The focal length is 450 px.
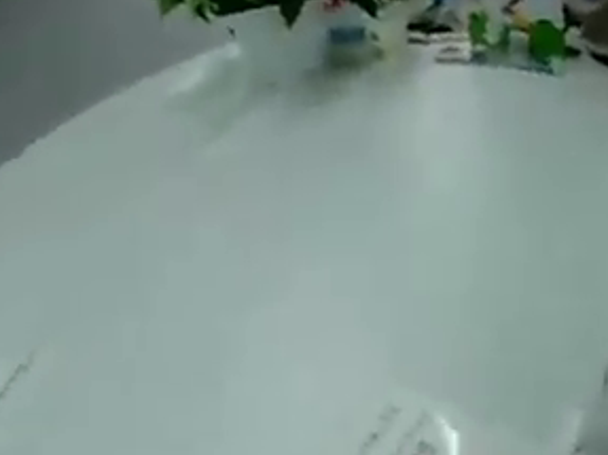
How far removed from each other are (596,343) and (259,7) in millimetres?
615

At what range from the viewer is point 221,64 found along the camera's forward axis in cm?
101.4

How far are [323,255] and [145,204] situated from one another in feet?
0.60

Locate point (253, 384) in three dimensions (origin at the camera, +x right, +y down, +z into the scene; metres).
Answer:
(-0.021, 0.063, 0.173)

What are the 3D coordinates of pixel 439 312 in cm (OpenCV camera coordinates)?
(6.1, 3.6, 19.2)

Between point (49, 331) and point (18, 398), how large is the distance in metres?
0.05

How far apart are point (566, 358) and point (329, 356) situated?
0.333 ft

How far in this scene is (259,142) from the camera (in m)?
0.43

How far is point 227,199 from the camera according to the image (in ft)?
1.08

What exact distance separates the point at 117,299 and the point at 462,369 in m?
0.19

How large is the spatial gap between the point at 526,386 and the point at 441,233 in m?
0.11

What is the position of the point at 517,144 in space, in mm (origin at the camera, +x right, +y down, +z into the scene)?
(179, -80, 352)

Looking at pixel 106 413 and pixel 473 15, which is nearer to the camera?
pixel 106 413

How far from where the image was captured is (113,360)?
20.0cm

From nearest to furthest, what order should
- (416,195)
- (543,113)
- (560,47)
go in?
(416,195) → (543,113) → (560,47)

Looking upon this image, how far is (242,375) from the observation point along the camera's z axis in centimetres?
17.8

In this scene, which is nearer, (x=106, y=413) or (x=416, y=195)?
(x=106, y=413)

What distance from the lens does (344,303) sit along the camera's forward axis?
20.7 cm

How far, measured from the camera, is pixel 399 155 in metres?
0.35

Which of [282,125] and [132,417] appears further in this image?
[282,125]

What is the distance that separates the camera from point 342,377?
0.17 m

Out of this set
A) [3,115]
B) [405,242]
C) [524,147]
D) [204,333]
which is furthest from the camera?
[3,115]

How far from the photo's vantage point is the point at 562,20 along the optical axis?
2.279ft
